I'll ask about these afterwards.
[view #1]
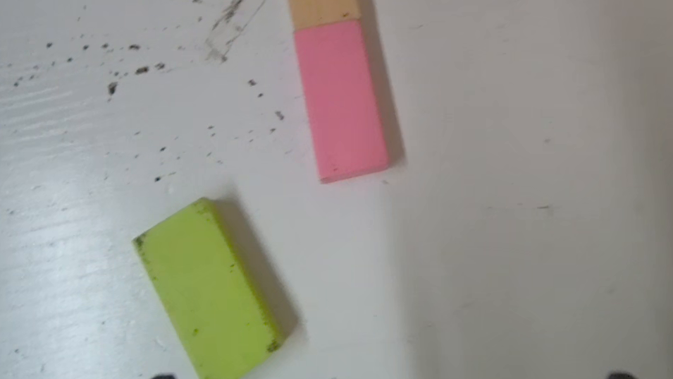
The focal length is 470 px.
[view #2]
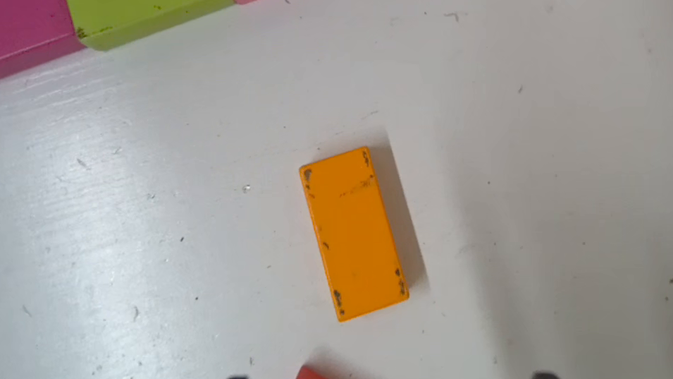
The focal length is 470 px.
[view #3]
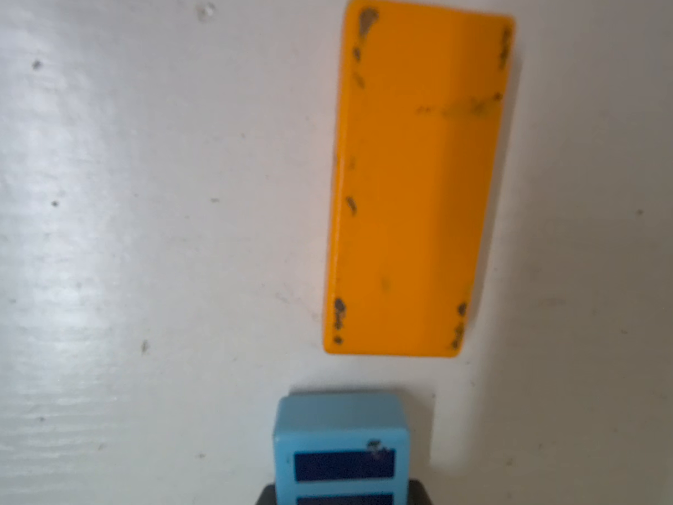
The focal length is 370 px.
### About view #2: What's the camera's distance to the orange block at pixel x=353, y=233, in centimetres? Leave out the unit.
18.4

